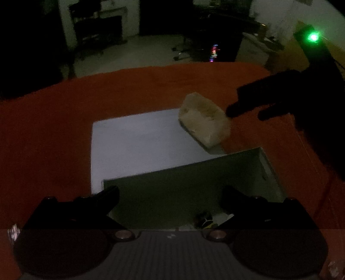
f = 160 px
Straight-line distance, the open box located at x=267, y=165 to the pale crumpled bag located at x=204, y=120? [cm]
20.9 cm

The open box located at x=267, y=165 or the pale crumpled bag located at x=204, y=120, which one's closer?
The open box

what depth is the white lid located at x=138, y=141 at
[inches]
17.3 in

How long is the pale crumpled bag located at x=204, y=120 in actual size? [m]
0.158 m

